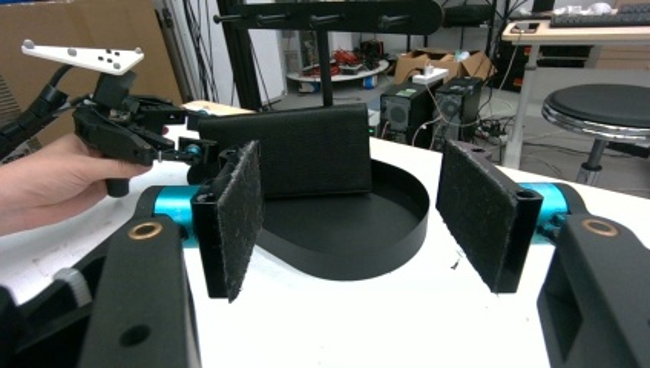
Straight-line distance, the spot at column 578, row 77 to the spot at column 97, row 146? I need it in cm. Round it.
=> 175 centimeters
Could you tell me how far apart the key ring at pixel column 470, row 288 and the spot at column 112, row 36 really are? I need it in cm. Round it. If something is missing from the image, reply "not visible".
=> not visible
